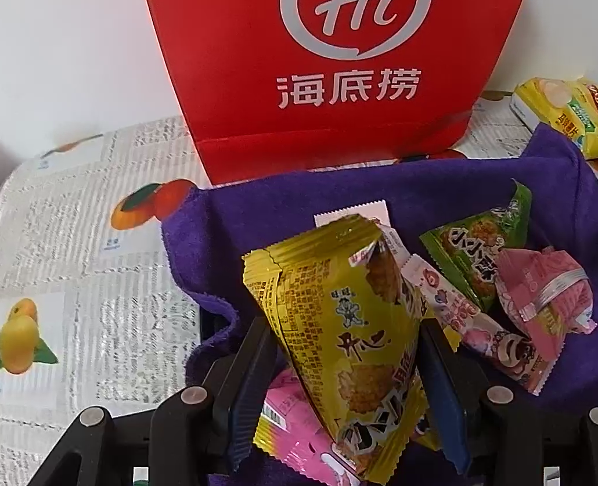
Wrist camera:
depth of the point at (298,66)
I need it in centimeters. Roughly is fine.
20 cm
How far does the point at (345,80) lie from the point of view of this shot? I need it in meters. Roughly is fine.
0.21 m
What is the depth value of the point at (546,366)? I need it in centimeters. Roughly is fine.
18 cm
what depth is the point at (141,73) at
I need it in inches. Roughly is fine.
12 in
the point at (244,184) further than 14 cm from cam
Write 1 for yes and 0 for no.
1
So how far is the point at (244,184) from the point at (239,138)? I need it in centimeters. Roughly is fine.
4 cm
